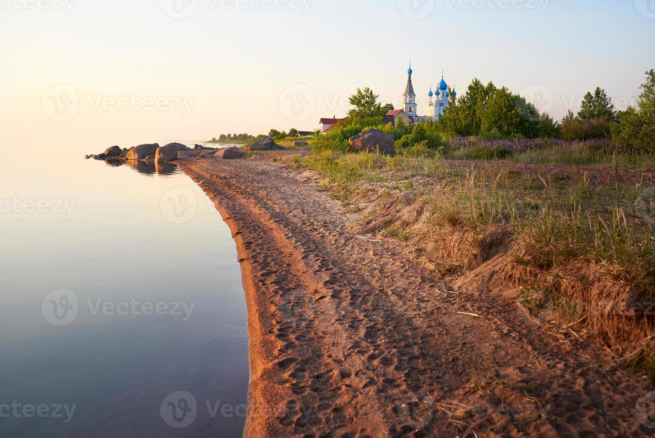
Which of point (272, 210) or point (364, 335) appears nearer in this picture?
point (364, 335)

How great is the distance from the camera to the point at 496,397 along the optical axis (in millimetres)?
3377

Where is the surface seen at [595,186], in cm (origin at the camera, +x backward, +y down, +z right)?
(-799, -58, 477)

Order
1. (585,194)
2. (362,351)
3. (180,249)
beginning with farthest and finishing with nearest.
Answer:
(180,249), (585,194), (362,351)

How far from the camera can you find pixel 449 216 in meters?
6.82

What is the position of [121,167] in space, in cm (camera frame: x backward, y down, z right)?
(-3450, -396, -1583)

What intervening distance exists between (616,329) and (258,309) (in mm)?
3928

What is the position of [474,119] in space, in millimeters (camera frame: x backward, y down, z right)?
(-33531, -7449, 10948)

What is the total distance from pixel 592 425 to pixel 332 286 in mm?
3633

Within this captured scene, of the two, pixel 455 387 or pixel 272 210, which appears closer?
pixel 455 387

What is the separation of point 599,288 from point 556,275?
456 mm

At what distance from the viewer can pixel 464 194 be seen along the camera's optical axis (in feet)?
24.6

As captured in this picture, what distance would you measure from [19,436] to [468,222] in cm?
557

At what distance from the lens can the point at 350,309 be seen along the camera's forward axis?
5379 millimetres

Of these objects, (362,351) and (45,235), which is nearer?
(362,351)

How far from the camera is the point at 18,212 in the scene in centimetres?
1401

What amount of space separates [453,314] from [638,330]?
172cm

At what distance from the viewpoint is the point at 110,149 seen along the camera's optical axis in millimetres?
48344

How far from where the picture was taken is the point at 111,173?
28.6 metres

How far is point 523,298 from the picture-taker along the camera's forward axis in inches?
192

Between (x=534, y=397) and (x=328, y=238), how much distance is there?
18.4ft

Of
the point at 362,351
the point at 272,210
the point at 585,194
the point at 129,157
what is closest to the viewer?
the point at 362,351

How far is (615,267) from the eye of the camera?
4008mm
